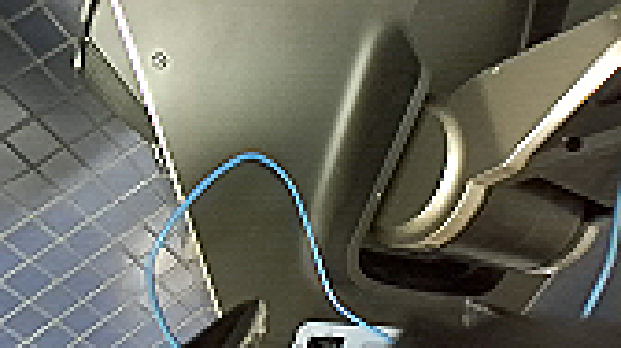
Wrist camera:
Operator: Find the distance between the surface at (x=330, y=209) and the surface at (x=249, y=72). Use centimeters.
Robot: Approx. 12.9 centimetres
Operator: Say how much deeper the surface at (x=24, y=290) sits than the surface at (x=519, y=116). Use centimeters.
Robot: Approx. 32.7 centimetres
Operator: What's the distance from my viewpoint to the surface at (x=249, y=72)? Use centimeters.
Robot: Approx. 24.8 centimetres
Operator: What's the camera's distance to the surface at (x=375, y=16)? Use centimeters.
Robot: Approx. 28.3 centimetres
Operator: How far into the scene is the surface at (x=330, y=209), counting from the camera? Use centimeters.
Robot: Approx. 28.5 centimetres
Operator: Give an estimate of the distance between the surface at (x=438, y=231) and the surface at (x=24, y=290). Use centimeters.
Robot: Approx. 63.8 centimetres
